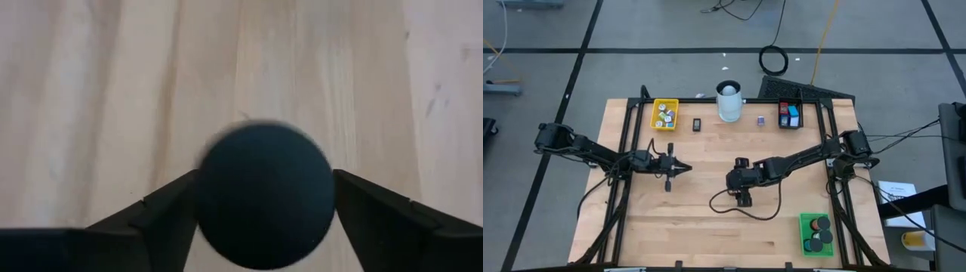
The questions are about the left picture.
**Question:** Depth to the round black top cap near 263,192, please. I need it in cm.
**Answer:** About 9 centimeters.

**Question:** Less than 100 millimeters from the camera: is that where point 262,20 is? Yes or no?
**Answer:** No.

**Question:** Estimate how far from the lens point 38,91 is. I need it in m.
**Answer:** About 0.19 meters.

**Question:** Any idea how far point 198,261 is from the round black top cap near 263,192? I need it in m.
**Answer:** About 0.11 meters.

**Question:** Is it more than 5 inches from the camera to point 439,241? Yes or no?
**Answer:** No.

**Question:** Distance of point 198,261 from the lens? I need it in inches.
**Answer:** About 7 inches.

